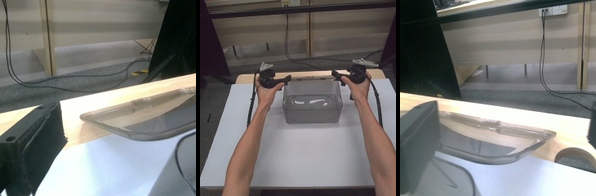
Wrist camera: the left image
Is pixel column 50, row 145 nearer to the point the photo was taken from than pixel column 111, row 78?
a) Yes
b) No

a

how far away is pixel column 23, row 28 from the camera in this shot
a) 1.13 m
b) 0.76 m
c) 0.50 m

a

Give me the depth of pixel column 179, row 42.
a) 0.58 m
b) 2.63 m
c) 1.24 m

c

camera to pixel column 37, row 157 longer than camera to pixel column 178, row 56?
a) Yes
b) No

b

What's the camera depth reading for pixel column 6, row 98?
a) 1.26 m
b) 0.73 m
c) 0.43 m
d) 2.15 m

a

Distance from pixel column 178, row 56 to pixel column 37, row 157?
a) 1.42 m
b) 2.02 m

a

